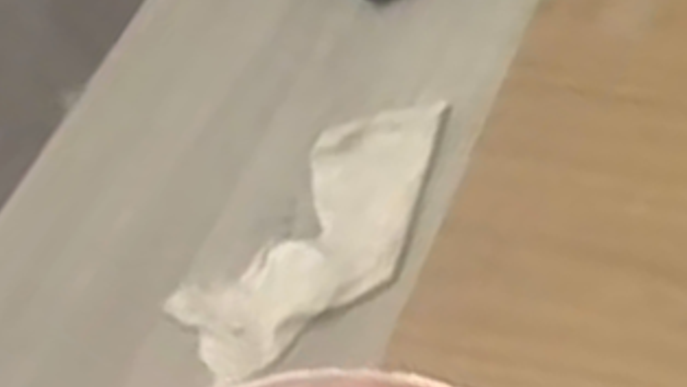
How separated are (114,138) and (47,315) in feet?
0.490

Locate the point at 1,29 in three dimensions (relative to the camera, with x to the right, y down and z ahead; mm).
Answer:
(-258, -125, 1320)

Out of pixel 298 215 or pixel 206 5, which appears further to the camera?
pixel 206 5

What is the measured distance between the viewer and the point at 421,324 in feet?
3.528

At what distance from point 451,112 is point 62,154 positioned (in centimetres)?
27.2

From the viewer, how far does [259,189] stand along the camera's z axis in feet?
3.833

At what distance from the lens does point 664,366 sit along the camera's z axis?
3.344 ft

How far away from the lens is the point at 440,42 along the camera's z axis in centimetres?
125.3

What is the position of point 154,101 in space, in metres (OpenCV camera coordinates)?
(-0.135, -0.066, 1.241)

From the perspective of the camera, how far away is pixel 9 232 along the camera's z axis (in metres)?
1.176

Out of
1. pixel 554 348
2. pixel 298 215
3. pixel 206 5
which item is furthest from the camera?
pixel 206 5

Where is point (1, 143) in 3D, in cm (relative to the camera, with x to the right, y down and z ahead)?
(-23.9, -3.6, 122.8)

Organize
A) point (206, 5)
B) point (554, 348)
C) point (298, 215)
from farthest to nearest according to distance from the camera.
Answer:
point (206, 5)
point (298, 215)
point (554, 348)

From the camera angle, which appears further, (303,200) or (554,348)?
(303,200)

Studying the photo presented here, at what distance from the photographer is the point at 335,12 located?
1297 millimetres

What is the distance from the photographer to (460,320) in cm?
106.8

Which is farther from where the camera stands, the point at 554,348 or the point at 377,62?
the point at 377,62

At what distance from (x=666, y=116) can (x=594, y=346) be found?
211 mm

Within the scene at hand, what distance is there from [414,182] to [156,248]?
17.7cm

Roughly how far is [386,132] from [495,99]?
8.1cm

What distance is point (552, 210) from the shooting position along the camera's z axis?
1.123 m

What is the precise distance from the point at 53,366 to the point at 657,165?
41.4cm

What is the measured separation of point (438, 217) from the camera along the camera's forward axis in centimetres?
113.5
